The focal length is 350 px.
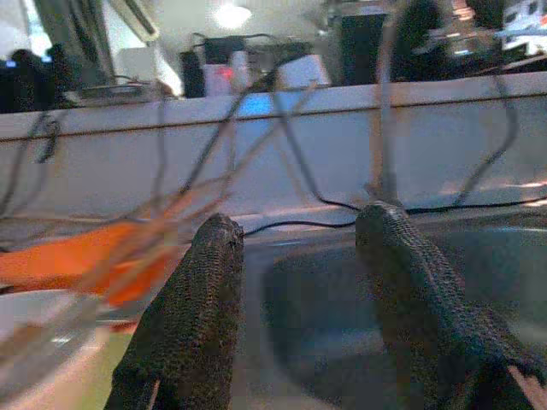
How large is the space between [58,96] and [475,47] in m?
0.59

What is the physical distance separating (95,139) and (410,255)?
57.5 cm

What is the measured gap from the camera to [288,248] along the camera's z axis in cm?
51.6

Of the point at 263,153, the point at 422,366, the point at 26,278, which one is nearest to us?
the point at 422,366

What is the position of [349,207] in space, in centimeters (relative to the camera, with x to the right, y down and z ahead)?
(12.1, 0.2, 58.1)

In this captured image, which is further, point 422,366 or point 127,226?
point 127,226

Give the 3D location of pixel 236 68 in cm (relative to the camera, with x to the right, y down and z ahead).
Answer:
(-6.5, -22.1, 54.8)

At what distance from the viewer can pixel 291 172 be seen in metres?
0.58

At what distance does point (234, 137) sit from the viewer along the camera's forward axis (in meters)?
0.56

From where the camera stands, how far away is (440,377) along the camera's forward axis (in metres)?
0.06

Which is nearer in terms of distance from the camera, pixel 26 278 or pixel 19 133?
pixel 26 278

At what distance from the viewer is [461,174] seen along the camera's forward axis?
0.62m

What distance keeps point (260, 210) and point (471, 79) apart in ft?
1.35

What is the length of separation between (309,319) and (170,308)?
1.542 ft

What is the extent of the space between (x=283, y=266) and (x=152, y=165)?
260 mm

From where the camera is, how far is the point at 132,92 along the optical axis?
0.48 meters

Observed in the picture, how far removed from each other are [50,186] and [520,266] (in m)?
0.73

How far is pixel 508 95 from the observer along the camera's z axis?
22.86 inches

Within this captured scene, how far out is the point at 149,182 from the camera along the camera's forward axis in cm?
54.4

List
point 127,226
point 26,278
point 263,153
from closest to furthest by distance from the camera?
point 26,278 < point 127,226 < point 263,153

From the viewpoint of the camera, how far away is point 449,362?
58mm

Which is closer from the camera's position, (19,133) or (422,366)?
(422,366)

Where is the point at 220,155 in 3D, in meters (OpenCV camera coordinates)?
(-0.090, -0.084, 0.553)
